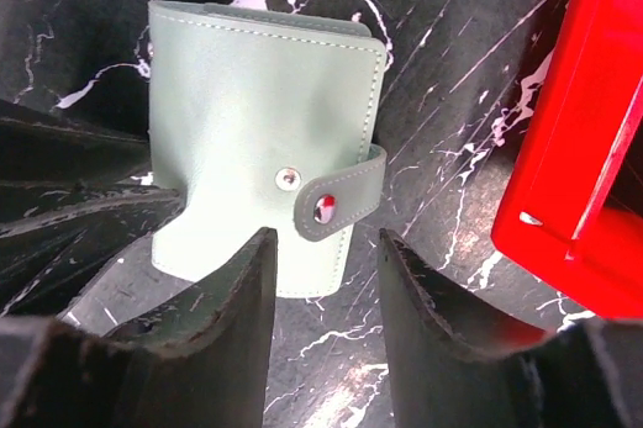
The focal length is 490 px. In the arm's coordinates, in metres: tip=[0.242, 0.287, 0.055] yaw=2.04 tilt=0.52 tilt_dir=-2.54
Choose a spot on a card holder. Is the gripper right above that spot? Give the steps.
Card holder: at (264, 95)
Spot straight below the gripper: (331, 229)
Gap right in the image ≈ -0.023 m
Gap up in the image ≈ 0.041 m
Image right, in the arm's axes = (cos(yaw), sin(yaw)) = (cos(2.04), sin(2.04)) = (-0.452, 0.892)
Image up, in the arm's axes = (-sin(yaw), cos(yaw)) = (-0.892, -0.452)
Move = gap right · image right + gap up · image up = -0.023 · (-0.452, 0.892) + 0.041 · (-0.892, -0.452) = (-0.026, -0.039) m
Goal = tip + move = (0.242, 0.287) + (-0.026, -0.039) = (0.216, 0.248) m
Distance to move = √((-0.026)² + (-0.039)²) = 0.047 m
Lined up (within 0.02 m)? 0.047 ≥ 0.02, so no
